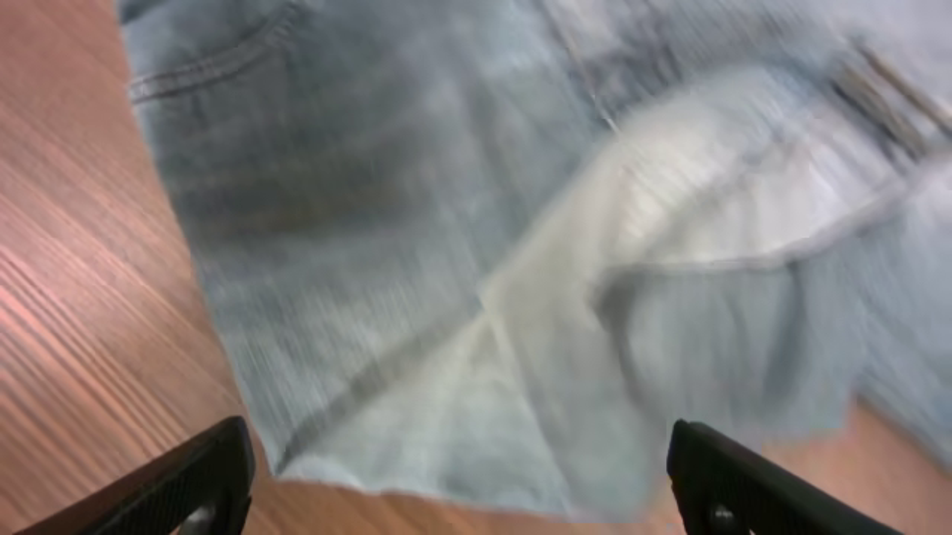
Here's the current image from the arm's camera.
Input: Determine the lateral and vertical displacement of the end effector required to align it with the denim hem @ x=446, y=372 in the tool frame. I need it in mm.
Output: 11 to the left, 59 down
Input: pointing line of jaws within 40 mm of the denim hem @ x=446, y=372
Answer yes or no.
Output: No.
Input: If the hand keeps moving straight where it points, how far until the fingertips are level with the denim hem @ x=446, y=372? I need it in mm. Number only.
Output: 101
